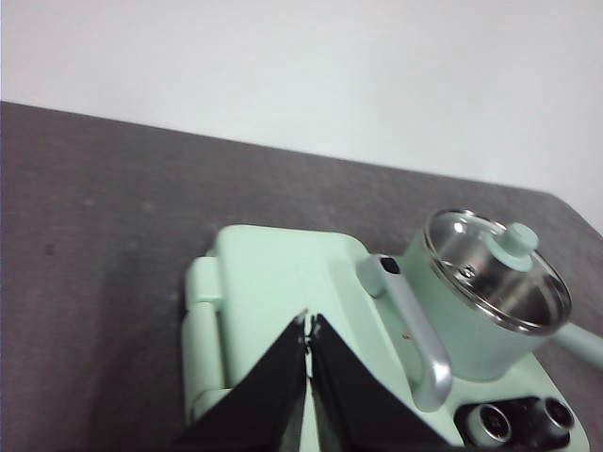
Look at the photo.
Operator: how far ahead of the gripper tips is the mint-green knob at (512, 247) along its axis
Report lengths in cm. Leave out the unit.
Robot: 26.3
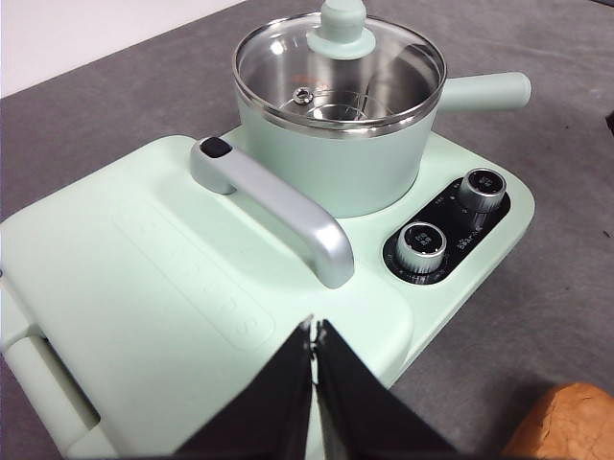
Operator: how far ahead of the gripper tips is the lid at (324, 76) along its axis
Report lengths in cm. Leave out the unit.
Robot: 23.5
